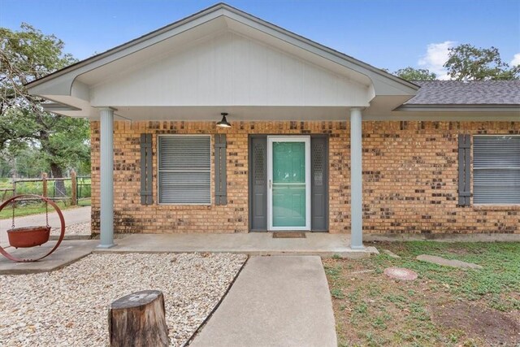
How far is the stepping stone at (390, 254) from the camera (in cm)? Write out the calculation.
Opposite edges: (382, 249), (400, 259)
True size ≈ 35.3 cm
Apparent size = √((400 − 382)² + (259 − 249)²) = 21 px
Focal length ≈ 270 px
Depth = focal length × true size ÷ apparent size = 270 × 35.3 ÷ 21 = 453.9 cm
